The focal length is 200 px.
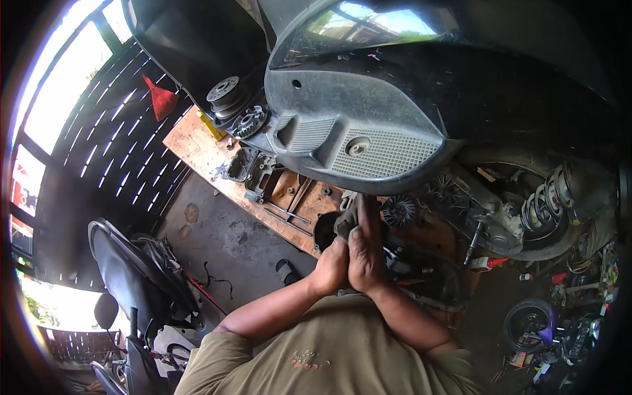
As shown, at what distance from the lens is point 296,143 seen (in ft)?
0.990

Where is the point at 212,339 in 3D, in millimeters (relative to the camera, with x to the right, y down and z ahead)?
(-181, 233, 241)

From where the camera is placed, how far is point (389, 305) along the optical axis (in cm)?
28.3

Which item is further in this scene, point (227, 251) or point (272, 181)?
point (227, 251)

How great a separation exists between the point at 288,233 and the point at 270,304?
1.120 feet

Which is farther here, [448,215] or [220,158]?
[220,158]

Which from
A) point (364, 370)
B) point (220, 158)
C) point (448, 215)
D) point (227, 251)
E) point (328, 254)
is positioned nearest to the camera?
point (364, 370)

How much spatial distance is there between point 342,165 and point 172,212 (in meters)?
1.848

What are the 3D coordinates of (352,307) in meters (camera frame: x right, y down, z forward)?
(0.060, 0.211, 0.352)

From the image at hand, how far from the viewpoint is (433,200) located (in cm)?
42.8

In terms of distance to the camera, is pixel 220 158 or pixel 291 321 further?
pixel 220 158

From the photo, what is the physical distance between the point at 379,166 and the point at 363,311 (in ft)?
0.948

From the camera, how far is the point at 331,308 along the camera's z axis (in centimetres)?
34.7

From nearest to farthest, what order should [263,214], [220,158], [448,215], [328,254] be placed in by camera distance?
[328,254] → [448,215] → [263,214] → [220,158]

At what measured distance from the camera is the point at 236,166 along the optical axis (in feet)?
2.310

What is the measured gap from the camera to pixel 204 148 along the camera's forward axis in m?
0.807

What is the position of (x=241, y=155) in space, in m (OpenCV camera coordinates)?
(-0.309, -0.169, 0.732)

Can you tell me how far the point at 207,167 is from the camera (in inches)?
29.93

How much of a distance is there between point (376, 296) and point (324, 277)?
92 mm

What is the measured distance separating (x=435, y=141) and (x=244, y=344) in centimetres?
39.3

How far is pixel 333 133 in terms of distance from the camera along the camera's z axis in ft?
0.806

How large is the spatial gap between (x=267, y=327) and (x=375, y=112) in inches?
14.10

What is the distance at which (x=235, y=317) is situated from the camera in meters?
0.305
